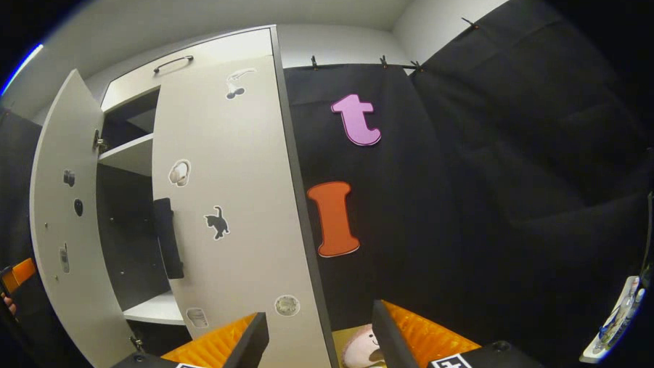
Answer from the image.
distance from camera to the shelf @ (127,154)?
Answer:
Estimated at 0.441 m.
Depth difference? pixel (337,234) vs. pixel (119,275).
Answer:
About 0.500 m further away.
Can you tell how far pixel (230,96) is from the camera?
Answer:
Roughly 0.400 m.
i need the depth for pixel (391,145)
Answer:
Approximately 1.000 m.
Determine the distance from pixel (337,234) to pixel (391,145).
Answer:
About 0.499 m.
